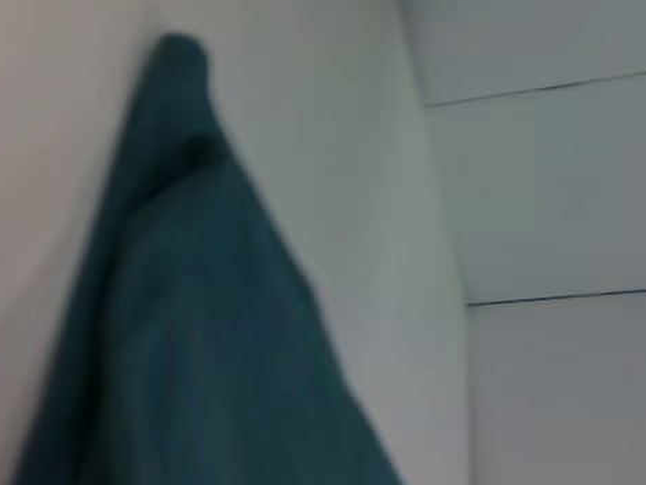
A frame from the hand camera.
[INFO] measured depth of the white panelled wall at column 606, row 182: 1122 millimeters.
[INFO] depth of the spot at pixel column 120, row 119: 294 millimeters.
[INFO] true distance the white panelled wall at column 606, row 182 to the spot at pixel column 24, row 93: 999 millimeters.
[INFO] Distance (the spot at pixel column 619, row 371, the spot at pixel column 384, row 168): 598 millimeters.
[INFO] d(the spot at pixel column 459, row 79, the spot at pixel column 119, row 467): 873 millimeters.
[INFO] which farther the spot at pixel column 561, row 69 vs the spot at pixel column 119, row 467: The spot at pixel column 561, row 69.
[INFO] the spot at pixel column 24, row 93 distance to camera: 240 millimeters.
